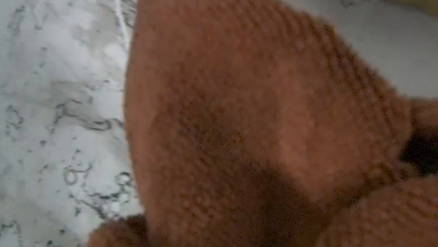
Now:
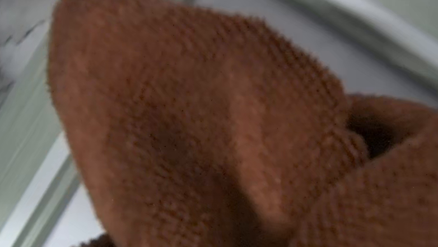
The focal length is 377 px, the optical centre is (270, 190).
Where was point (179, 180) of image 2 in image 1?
moved
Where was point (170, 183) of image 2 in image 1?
moved
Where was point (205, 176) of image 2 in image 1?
moved
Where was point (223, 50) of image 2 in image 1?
moved
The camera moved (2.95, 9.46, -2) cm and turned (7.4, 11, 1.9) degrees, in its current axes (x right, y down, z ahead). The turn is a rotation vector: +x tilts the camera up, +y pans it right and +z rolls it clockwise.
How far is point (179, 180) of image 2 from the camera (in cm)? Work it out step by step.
In image 1: it moved, so can't triangulate
Depth by eye ≈ 7.0 cm
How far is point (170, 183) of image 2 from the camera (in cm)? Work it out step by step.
In image 1: it moved, so can't triangulate
Depth by eye ≈ 6.9 cm
